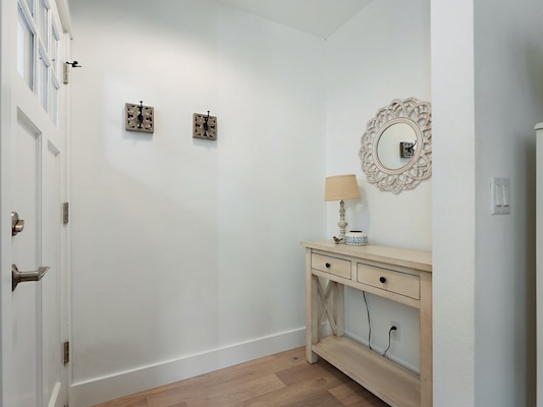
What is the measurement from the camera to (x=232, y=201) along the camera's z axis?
1.92 m

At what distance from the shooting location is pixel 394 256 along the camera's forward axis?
4.60ft

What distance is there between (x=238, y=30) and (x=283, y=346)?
94.7 inches

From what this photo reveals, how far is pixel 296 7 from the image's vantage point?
6.54 feet

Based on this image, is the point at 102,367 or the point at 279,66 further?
the point at 279,66

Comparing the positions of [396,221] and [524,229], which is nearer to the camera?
[524,229]

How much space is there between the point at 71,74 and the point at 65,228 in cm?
85

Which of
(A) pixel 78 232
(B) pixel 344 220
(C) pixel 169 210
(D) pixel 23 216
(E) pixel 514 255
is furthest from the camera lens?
(B) pixel 344 220

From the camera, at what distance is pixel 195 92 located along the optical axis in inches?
70.1

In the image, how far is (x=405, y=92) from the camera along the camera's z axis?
5.86ft

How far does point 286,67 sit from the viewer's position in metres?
2.18

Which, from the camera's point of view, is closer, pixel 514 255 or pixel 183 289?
pixel 514 255

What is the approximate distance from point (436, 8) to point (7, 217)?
4.91ft

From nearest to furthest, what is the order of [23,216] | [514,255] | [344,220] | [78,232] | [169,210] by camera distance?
[23,216]
[514,255]
[78,232]
[169,210]
[344,220]

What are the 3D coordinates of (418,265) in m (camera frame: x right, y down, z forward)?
(0.66, 0.28, 1.25)

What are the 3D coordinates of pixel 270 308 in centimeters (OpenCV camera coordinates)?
(-2, 81, 204)

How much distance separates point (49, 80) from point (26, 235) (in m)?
0.72

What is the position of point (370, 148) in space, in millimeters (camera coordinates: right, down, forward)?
(702, -398, 1979)

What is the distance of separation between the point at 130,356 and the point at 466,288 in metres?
1.73

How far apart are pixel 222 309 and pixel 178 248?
54 centimetres

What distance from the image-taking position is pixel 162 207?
1661 millimetres

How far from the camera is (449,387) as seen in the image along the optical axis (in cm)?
102

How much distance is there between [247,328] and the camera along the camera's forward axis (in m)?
1.93
